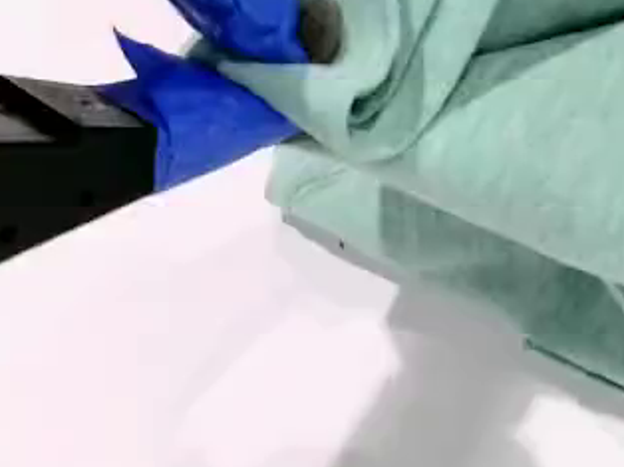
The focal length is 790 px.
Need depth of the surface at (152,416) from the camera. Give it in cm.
The depth is 17.5 centimeters.

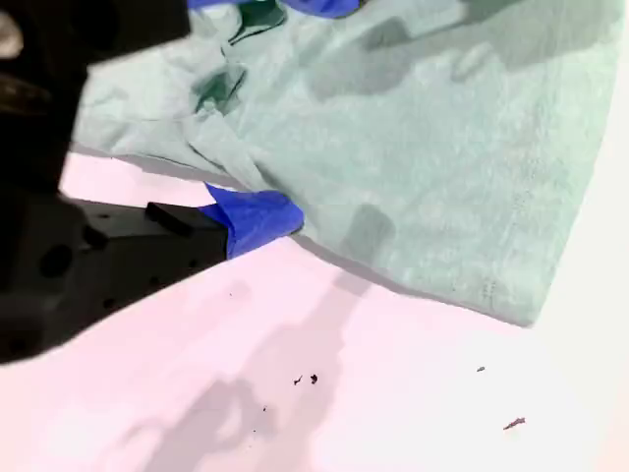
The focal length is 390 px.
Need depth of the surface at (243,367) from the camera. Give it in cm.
The depth is 13.7 centimeters.

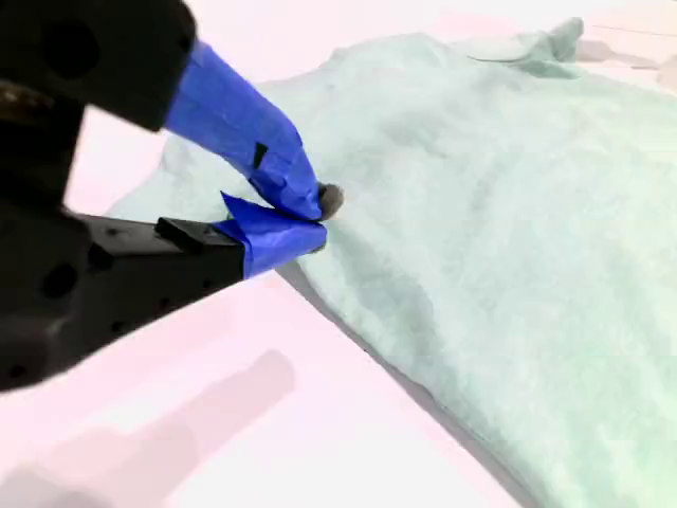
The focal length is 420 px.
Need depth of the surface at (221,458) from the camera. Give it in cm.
The depth is 10.0 centimeters.

